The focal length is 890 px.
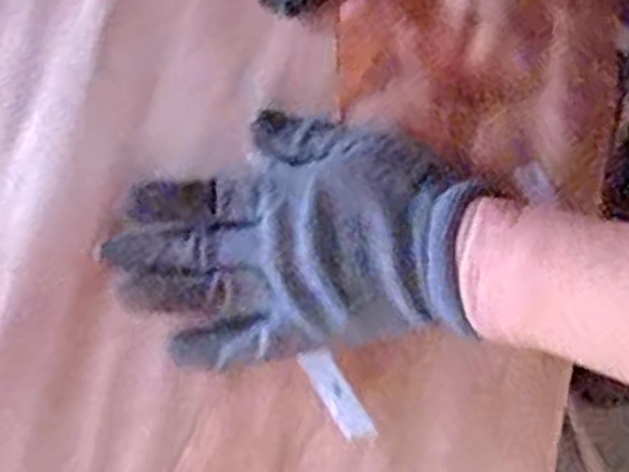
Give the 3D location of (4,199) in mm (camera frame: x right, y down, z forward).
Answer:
(-141, -18, 431)

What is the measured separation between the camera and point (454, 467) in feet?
1.38

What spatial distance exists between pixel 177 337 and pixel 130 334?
0.83 inches

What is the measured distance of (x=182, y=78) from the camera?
0.44 metres

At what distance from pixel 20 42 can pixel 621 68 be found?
0.30m

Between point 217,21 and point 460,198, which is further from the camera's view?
point 217,21

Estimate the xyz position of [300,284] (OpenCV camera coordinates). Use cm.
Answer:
(-0.5, 2.0, 40.3)

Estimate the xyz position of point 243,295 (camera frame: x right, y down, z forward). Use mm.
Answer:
(-31, 26, 412)

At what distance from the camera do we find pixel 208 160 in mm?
425

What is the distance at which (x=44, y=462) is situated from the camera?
423 millimetres

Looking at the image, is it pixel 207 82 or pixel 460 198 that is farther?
pixel 207 82

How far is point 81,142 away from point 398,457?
0.21 meters

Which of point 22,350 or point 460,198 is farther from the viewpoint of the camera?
point 22,350

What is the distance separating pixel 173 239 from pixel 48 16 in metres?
0.13

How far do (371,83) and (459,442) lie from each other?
0.574ft

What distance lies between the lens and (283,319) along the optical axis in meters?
0.41

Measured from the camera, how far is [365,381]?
41.8 cm

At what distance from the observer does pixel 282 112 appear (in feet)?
1.40

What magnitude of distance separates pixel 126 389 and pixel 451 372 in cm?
14.6

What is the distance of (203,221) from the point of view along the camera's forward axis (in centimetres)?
41.6

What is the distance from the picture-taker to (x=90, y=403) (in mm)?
422
